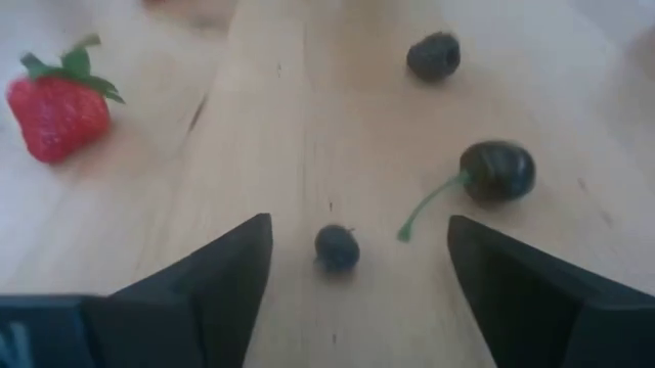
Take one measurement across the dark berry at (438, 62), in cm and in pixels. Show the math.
True size ≈ 2.2 cm
Edges: (424, 39), (447, 76)
Size in pixels = √((447 − 424)² + (76 − 39)²) = 44 px
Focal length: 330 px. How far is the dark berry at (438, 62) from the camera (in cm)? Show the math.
Distance = focal length × true size / size in pixels = 330 × 2.2 / 44 = 16.5 cm
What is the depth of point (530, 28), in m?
0.221
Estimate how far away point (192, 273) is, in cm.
6.7
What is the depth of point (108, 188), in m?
0.127
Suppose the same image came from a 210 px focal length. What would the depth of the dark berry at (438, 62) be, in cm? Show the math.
Distance = focal length × true size / size in pixels = 210 × 2.2 / 44 = 10.5 cm
